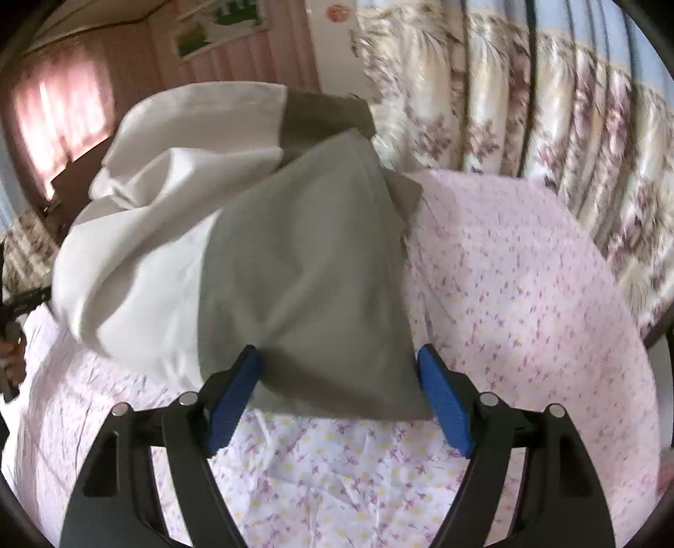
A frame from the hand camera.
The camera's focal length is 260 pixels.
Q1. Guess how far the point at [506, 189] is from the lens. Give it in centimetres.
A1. 26.0

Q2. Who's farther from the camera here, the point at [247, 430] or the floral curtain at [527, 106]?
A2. floral curtain at [527, 106]

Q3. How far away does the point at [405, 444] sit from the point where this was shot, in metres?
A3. 0.110

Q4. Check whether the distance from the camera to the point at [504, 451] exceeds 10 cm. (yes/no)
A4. no

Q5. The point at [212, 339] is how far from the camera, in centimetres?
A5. 13.4

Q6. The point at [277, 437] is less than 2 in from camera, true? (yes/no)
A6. no

